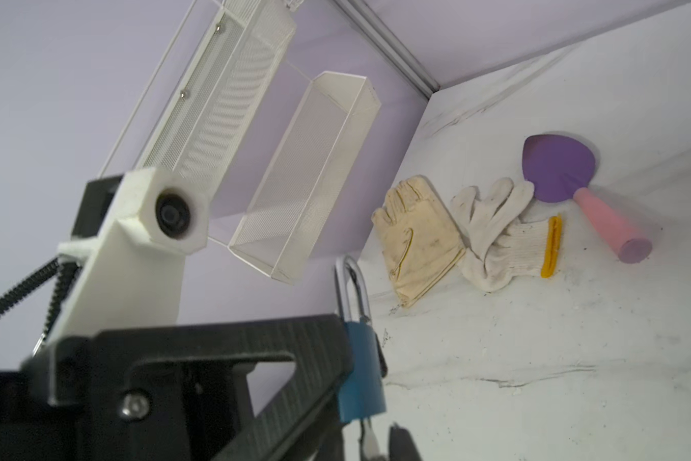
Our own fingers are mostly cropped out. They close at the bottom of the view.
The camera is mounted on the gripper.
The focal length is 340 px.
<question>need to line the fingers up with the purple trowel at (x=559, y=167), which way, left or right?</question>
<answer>Right.</answer>
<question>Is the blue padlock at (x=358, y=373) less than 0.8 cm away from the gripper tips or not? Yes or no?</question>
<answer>No.</answer>
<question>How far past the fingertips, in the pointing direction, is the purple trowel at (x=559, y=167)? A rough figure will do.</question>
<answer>About 34 cm.</answer>
